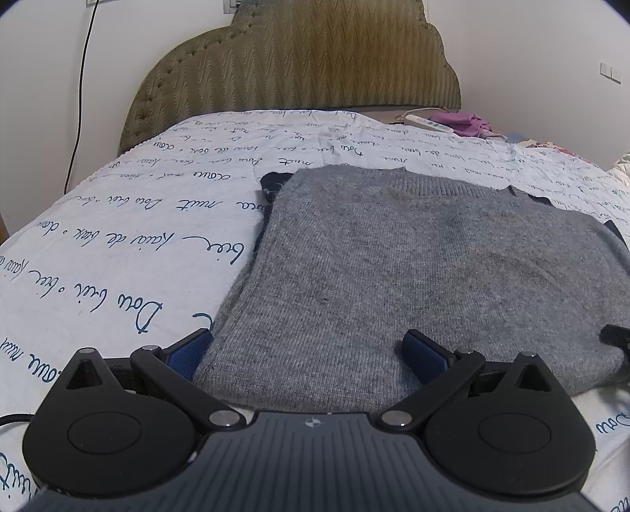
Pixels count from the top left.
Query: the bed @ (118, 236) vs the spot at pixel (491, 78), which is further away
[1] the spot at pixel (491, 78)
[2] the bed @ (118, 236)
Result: [1]
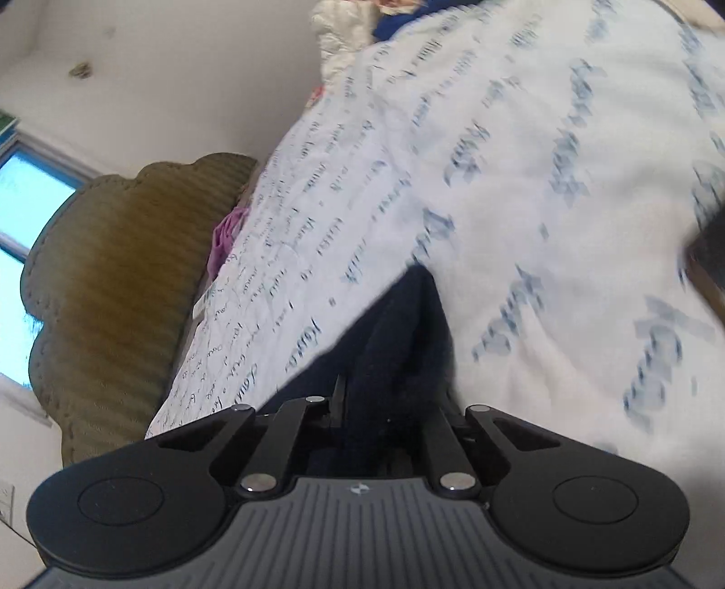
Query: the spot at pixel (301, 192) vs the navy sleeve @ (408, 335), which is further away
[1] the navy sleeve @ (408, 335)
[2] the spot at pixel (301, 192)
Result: [2]
